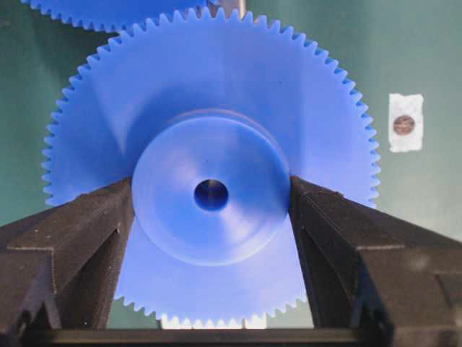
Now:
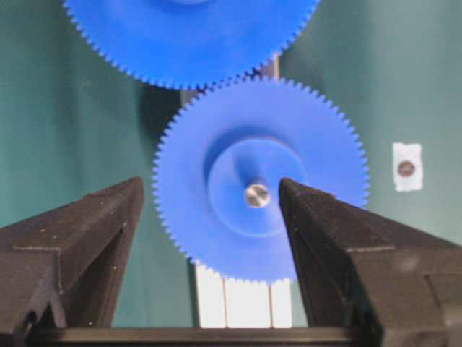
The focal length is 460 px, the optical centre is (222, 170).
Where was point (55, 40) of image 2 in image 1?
out of view
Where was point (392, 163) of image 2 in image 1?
[387, 118]
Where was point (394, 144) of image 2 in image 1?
[390, 96]
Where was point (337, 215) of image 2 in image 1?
on the gripper
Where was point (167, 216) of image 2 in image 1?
hidden
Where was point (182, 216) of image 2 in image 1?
hidden
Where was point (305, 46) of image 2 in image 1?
out of view
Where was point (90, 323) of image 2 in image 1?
on the gripper
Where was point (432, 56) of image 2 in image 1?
out of view
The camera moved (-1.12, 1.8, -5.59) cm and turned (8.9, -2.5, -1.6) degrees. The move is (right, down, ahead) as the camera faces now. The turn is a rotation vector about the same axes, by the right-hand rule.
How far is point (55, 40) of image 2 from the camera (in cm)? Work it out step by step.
Match in image 1: out of view, so can't triangulate
Estimated depth ≈ 30.8 cm
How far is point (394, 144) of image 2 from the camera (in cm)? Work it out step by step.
Match in image 1: (390, 96)
Lens distortion: small
Without the rotation = (390, 96) rotated by (-8.9, 2.5, 1.6) degrees = (412, 172)
Parallax in y = 172 - 144 = 28 px
Pixels from centre = 172 - 170 = 2 px
Depth = (focal length * move down - pixels from centre * move ahead) / parallax = (460 * 1.8 - 2 * (-5.59)) / 28 = (828 - (-11.18)) / 28 = 839.18 / 28 = 30.0 cm
